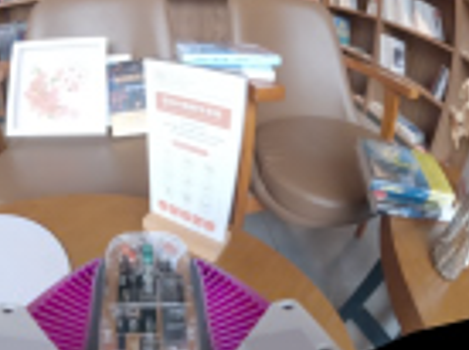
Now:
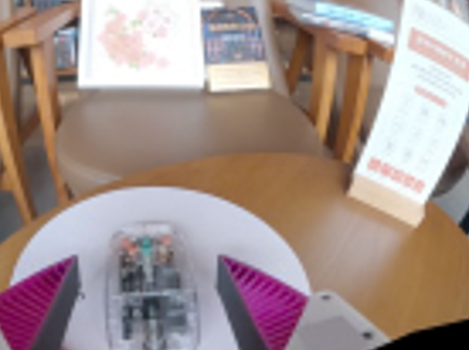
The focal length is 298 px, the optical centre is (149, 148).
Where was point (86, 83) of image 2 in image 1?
[13, 133]
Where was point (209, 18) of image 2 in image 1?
[114, 72]
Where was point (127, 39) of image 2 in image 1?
[46, 94]
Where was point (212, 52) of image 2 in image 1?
[116, 102]
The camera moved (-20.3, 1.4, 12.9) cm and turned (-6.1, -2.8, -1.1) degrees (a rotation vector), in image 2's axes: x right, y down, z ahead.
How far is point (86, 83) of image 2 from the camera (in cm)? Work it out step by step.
Match in image 1: (13, 133)
Lens distortion: too large to triangulate
Depth: about 67.7 cm
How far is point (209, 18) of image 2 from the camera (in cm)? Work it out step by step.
Match in image 1: (114, 72)
Lens distortion: too large to triangulate
Depth: about 67.7 cm
